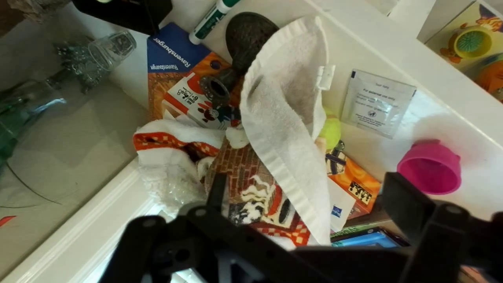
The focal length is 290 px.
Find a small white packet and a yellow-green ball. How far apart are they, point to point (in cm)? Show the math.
Small white packet: at (377, 103), depth ≈ 31.3 cm
Yellow-green ball: at (331, 129), depth ≈ 32.6 cm
Difference in the image plane ≈ 5.4 cm
Depth difference = 32.6 − 31.3 = 1.3 cm
Straight-line distance = √(difference in the image plane² + depth difference²) = √(5.4² + 1.3²) = 5.6 cm
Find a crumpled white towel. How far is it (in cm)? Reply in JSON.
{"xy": [279, 98], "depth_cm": 28.3}
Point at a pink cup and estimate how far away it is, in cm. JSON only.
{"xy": [430, 167], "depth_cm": 31.9}
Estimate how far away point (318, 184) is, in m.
0.272
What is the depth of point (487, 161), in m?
0.292
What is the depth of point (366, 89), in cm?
31.0
